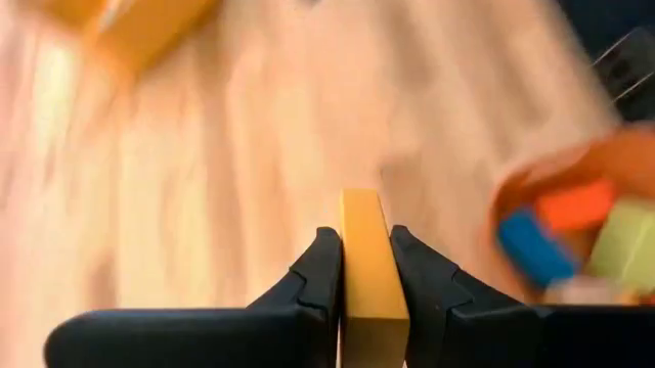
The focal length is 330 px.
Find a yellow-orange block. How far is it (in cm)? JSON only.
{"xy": [364, 255], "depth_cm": 8.9}
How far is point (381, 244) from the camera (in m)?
0.094
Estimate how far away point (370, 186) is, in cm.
31.9
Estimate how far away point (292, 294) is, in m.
0.063
